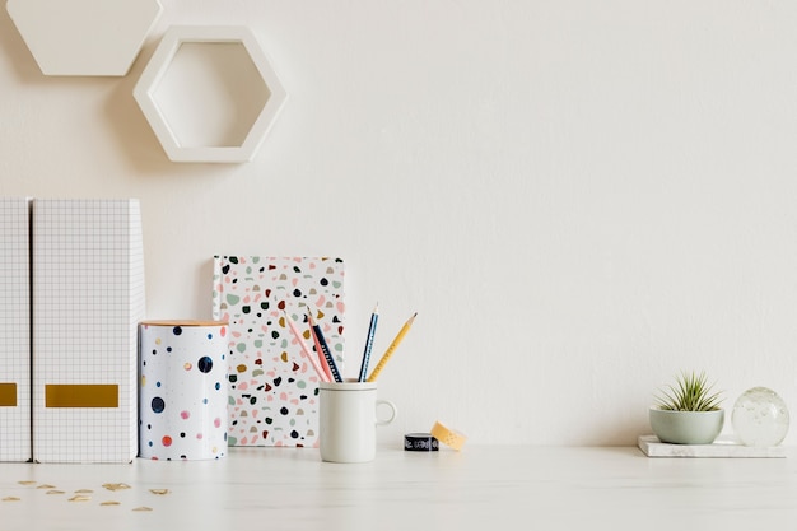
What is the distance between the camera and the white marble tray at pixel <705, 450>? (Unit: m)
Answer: That's 1.820 m.
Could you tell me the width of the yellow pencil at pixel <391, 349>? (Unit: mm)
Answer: Roughly 6 mm.
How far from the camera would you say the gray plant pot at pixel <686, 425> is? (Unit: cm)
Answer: Somewhere near 182.1 cm.
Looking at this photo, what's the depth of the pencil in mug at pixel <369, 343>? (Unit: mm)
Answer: 1821 mm, roughly.
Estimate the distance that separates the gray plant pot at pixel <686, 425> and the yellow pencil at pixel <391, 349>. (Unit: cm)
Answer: Close to 35.3 cm.
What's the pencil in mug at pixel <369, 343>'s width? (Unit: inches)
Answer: I'd put it at 0.3 in.
